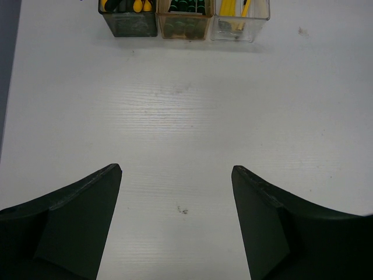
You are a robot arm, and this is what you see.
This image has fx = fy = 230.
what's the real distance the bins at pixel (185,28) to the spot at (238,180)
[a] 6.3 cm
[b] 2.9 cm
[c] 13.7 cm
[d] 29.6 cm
[d]
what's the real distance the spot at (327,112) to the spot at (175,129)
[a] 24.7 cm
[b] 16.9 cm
[a]
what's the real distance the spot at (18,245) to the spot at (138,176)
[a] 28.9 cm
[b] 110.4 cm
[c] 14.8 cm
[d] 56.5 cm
[a]
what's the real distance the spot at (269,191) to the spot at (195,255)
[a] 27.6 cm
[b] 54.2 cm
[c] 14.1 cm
[a]
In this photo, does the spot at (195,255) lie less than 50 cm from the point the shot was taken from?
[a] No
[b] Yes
[b]
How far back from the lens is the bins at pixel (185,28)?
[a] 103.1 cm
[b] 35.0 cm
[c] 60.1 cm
[b]
